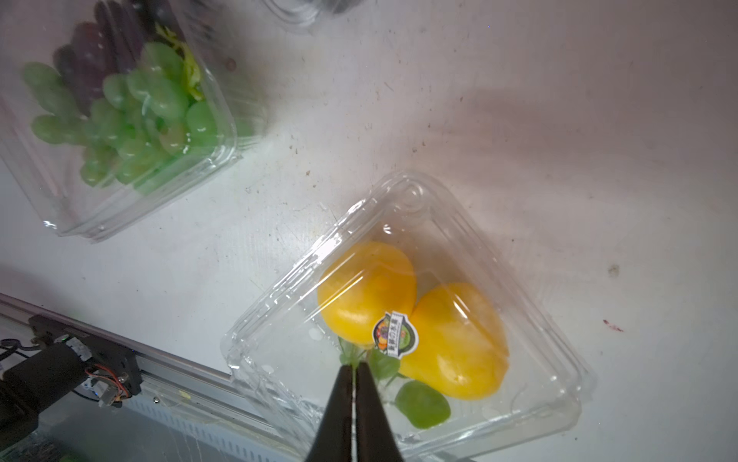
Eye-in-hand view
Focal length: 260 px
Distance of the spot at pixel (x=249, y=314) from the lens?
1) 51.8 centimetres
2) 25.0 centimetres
2

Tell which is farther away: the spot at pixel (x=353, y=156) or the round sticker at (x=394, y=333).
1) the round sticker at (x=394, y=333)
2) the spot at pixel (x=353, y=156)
2

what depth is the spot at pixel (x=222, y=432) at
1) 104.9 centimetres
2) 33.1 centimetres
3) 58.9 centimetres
2

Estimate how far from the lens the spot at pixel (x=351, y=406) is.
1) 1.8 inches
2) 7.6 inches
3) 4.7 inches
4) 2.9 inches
4

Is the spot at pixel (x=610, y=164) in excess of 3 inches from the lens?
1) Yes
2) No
1

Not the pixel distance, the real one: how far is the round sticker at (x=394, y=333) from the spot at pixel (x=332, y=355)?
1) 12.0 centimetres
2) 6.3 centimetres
1

